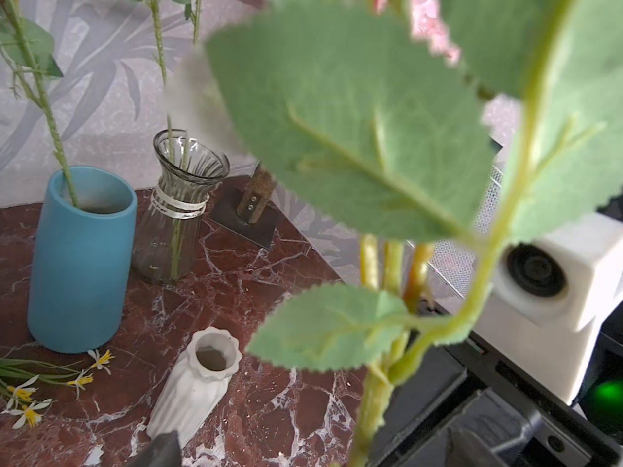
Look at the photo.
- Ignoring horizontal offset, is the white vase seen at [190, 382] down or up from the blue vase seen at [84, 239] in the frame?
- Down
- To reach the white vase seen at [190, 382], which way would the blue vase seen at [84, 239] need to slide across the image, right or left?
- Right
